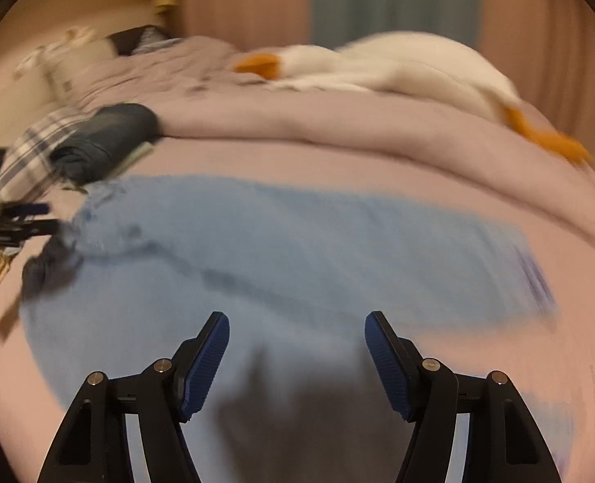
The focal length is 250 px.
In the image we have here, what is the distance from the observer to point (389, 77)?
0.368m

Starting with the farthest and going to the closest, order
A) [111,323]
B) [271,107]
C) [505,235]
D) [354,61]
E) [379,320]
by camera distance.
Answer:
[354,61]
[271,107]
[505,235]
[111,323]
[379,320]

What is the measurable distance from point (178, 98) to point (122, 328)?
0.465 m

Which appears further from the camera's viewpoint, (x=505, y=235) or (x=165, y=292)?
(x=505, y=235)

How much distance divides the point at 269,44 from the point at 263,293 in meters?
1.229

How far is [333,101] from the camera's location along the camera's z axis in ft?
1.081

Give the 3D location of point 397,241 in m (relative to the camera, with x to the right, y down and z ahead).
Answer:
(0.092, -0.001, 0.221)

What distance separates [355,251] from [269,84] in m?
0.466

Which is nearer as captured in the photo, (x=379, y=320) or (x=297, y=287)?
(x=379, y=320)

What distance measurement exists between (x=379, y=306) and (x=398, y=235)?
0.270ft

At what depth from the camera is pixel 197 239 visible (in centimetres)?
23.2

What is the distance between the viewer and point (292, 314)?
0.572ft

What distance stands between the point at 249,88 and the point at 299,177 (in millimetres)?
294

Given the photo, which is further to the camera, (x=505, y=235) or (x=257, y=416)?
(x=505, y=235)

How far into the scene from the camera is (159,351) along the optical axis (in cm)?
14.6

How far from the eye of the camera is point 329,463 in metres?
0.099

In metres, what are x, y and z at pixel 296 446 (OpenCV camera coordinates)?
(-0.001, 0.115, 0.107)

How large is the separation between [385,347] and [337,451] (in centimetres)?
8.0

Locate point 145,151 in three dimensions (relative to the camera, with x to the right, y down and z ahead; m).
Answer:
(-0.292, -0.174, 0.398)

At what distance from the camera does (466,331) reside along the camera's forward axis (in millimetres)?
150

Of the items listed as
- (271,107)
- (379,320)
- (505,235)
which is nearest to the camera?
(379,320)

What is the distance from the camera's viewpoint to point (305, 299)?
0.184 m

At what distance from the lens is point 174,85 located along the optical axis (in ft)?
1.757
